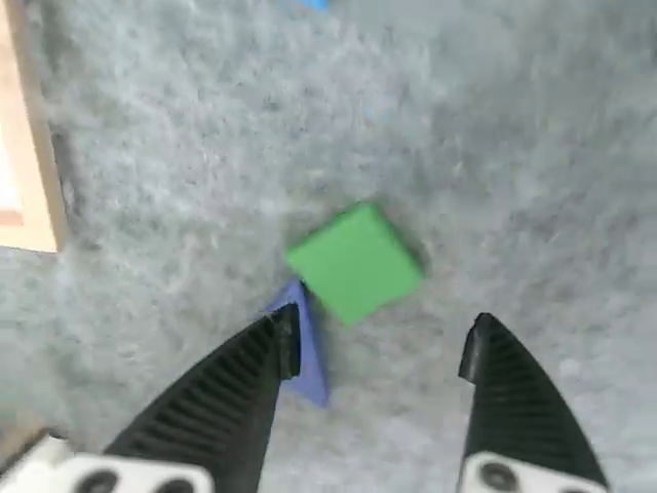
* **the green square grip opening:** 0.04 metres.
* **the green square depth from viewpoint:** 0.16 metres.
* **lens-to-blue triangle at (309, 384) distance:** 0.19 metres.
